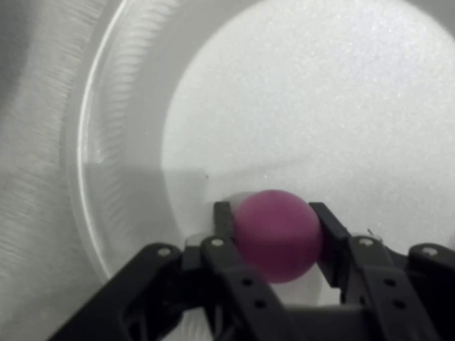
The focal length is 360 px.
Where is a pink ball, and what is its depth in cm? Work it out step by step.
Pixel: (276, 242)
Edges: (269, 190), (284, 283)
Apparent size = √((284 − 269)² + (283 − 190)²) = 94 px
Actual size ≈ 3.9 cm
Depth = focal length × actual size ÷ apparent size = 360 × 3.9 ÷ 94 = 14.9 cm
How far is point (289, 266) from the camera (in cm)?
14.0
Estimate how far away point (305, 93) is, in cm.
17.3
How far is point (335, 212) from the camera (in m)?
0.183
